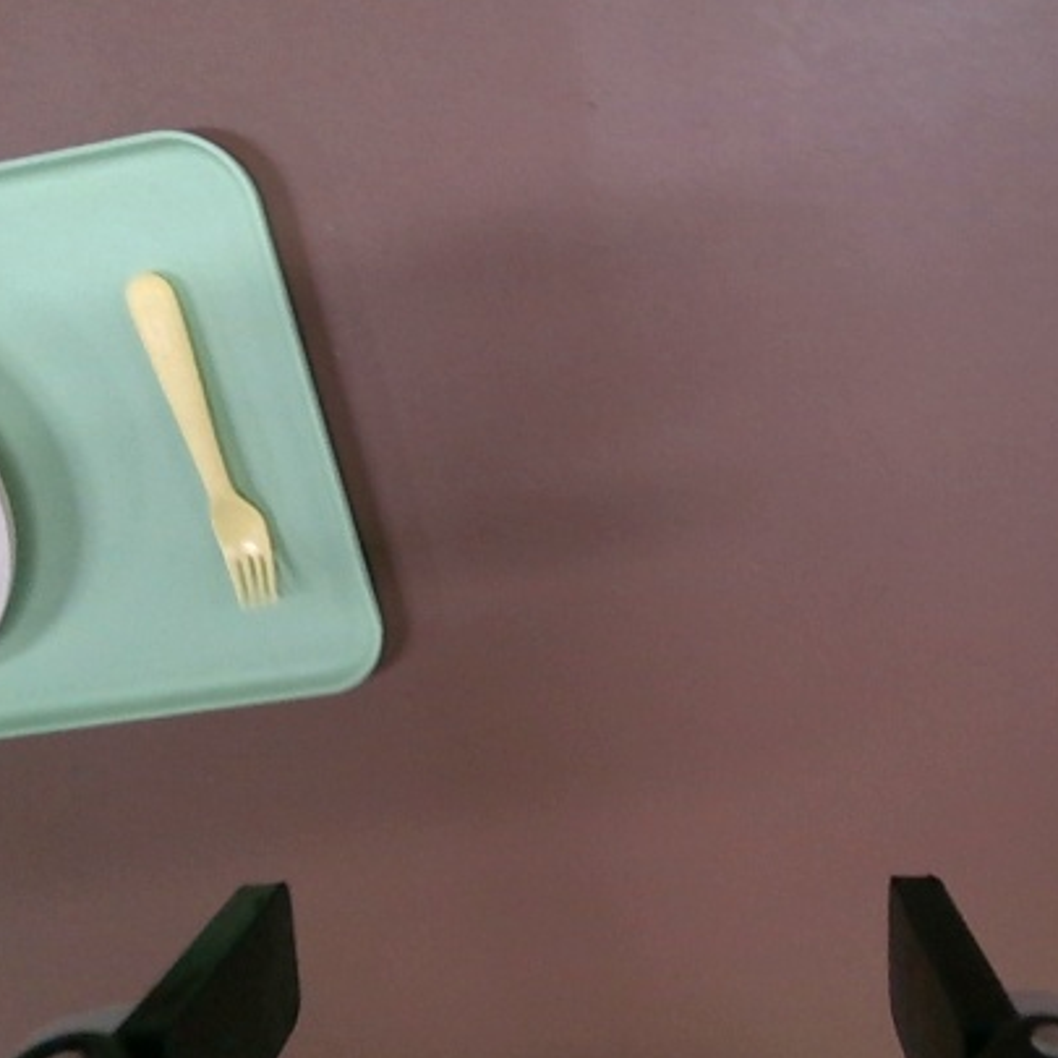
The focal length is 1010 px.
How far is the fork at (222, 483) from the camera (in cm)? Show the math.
Actual size ≈ 16.2 cm
Edge pixels: (144, 273), (268, 606)
Size in pixels = sqrt((268 - 144)^2 + (606 - 273)^2) = 355 px
Distance = focal length * actual size / size in pixels = 1010 * 16.2 / 355 = 46.1 cm
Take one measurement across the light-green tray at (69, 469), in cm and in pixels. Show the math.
Actual size ≈ 27.5 cm
Edge pixels: (28, 160), (103, 722)
Size in pixels = sqrt((103 - 28)^2 + (722 - 160)^2) = 567 px
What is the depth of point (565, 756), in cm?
52.2
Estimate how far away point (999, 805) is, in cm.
52.2
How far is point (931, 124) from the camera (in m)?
0.408
